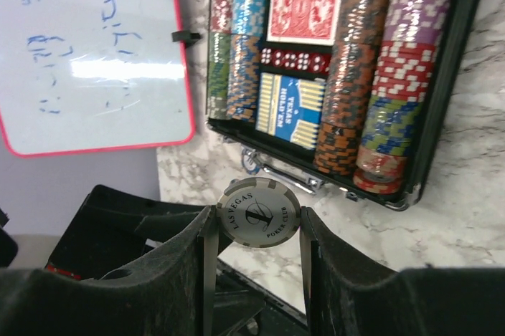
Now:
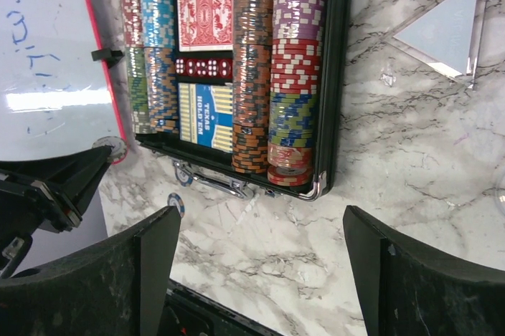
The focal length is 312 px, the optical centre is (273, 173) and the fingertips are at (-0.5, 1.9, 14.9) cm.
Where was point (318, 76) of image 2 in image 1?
[429, 83]
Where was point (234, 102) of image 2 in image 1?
[327, 100]
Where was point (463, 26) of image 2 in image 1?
out of view
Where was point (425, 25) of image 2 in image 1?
out of view
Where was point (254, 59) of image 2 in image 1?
[357, 59]
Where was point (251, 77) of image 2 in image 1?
[351, 77]
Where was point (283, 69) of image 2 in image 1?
[393, 74]
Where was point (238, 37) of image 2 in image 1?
[342, 34]
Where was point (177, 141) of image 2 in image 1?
[252, 130]
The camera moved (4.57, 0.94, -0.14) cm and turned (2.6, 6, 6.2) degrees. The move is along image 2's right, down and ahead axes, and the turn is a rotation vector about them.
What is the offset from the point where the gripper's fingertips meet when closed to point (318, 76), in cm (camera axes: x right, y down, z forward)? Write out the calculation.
Match in image 1: (429, 83)
Lens distortion: small
Corrected for the turn = (429, 83) rotated by (-2.6, -6, -6.2) degrees = (379, 88)
Disparity in x = 379 − 318 = 61 px
Pixels from centre = 379 − 273 = 106 px
Depth = (focal length × move right − pixels from centre × move ahead) / disparity = (312 × 4.57 − 106 × (-0.14)) / 61 = (1425.84 − (-14.84)) / 61 = 1440.68 / 61 = 23.6 cm
Right of the camera = (x − centre x) × depth / focal length = (318 − 273) × 23.6 / 312 = 3.4 cm
Down from the camera = (y − centre y) × depth / focal length = (76 − 173) × 23.6 / 312 = -7.3 cm
Offset = (right, down, depth) − fingertips = (3.4, -7.3, 23.6) − (-0.5, 1.9, 14.9) = (3.9, -9.2, 8.7) cm
Between the fingers? no
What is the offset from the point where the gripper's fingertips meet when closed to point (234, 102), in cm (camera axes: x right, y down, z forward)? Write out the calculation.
Match in image 1: (327, 100)
Lens distortion: small
Corrected for the turn = (327, 100) rotated by (-2.6, -6, -6.2) degrees = (286, 112)
Disparity in x = 286 − 234 = 52 px
Pixels from centre = 286 − 273 = 13 px
Depth = (focal length × move right − pixels from centre × move ahead) / disparity = (312 × 4.57 − 13 × (-0.14)) / 52 = (1425.84 − (-1.82)) / 52 = 1427.66 / 52 = 27.5 cm
Right of the camera = (x − centre x) × depth / focal length = (234 − 273) × 27.5 / 312 = -3.4 cm
Down from the camera = (y − centre y) × depth / focal length = (102 − 173) × 27.5 / 312 = -6.3 cm
Offset = (right, down, depth) − fingertips = (-3.4, -6.3, 27.5) − (-0.5, 1.9, 14.9) = (-2.9, -8.2, 12.6) cm
Between the fingers? no
